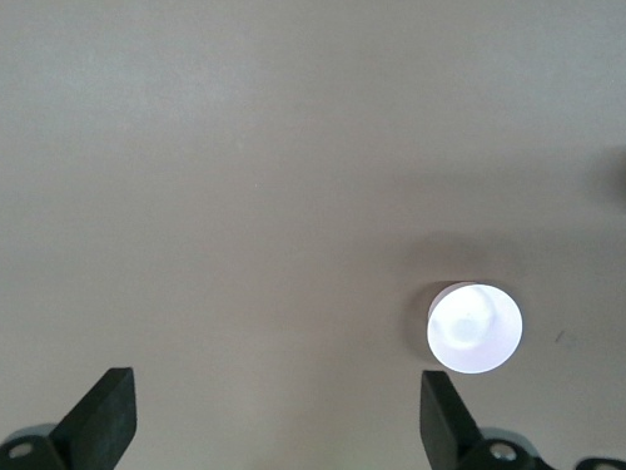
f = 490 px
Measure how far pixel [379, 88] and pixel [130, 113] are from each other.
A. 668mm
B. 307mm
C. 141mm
B
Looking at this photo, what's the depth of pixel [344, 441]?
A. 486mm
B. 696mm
B
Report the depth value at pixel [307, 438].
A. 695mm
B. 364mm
A
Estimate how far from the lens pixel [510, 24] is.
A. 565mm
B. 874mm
A
